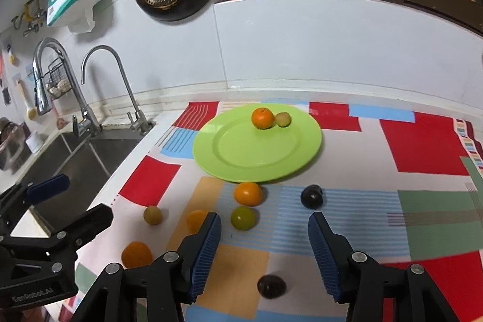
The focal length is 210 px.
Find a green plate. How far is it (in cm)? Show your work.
Position in the image: (227, 161)
Edges: (193, 143), (322, 143)
Apparent size = 322 - 193 = 129 px
True size ~ 21.4 cm
Distance from the camera = focal length * true size / apparent size = 210 * 21.4 / 129 = 34.8 cm
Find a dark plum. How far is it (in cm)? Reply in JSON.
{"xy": [271, 285], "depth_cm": 16.4}
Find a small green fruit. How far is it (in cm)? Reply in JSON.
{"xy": [282, 118], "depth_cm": 36.7}
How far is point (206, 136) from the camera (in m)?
0.36
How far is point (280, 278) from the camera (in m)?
0.17
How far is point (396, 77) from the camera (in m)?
0.35
